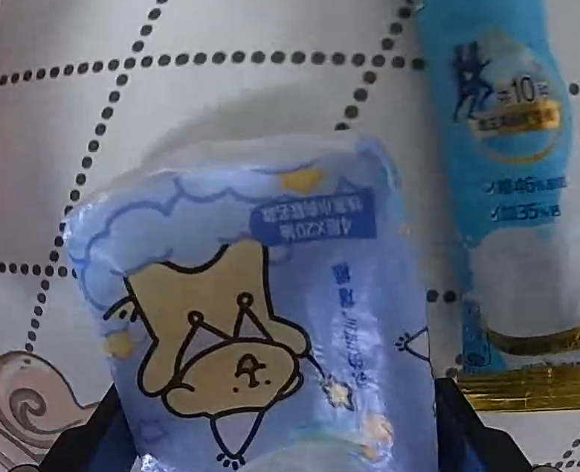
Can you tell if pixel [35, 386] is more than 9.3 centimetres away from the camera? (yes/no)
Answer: Yes
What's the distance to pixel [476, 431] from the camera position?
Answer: 0.08 metres
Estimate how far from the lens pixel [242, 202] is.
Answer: 0.08 metres
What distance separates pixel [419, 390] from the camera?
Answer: 0.09 metres
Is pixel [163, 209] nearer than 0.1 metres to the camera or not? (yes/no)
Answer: Yes
